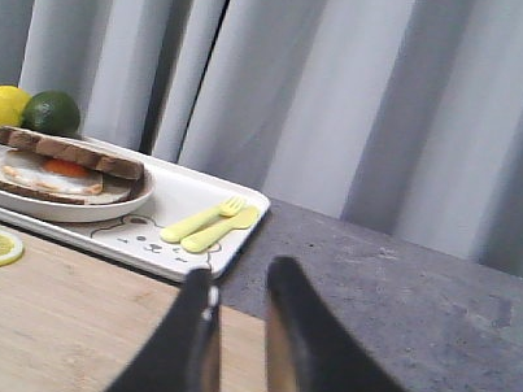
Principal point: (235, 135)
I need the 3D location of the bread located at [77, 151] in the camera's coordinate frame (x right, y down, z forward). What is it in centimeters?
-15.4, 1.5, 62.0
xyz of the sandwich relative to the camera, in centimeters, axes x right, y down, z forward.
-19.1, 3.1, 63.0
